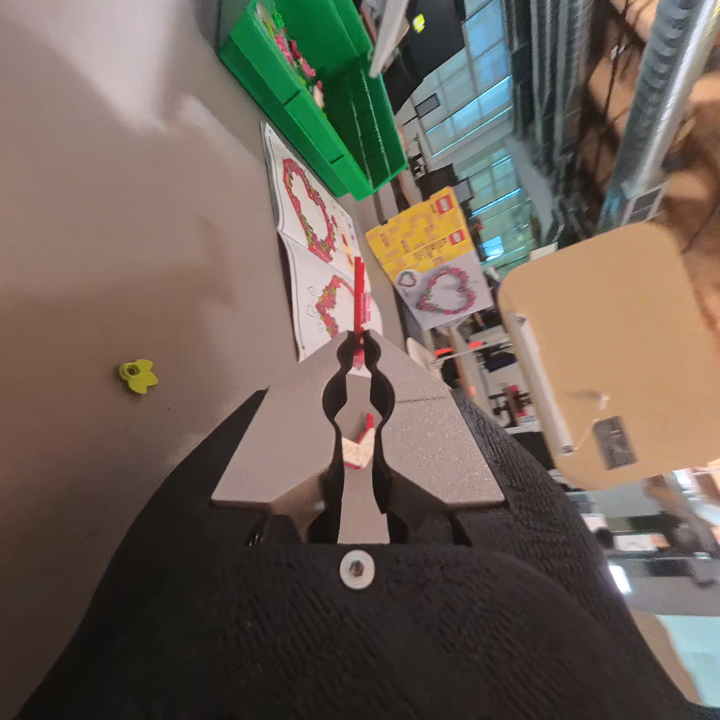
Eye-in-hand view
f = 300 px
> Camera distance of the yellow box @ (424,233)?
Roughly 458 millimetres from the viewpoint.
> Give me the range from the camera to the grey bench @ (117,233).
Maybe 143 millimetres.
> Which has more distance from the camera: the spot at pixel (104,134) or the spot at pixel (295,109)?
The spot at pixel (295,109).
